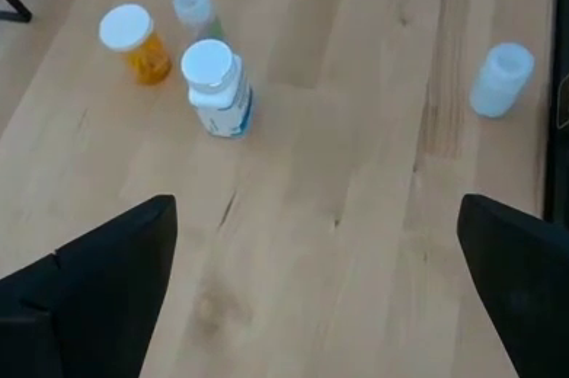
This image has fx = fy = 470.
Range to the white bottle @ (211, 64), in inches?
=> 13.7 inches or so.
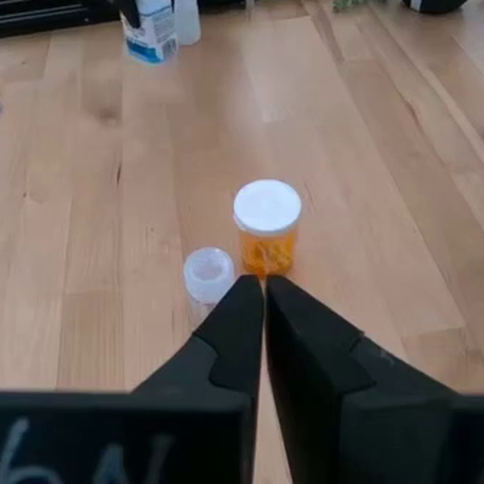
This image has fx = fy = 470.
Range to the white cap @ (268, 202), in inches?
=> 12.4 inches or so.
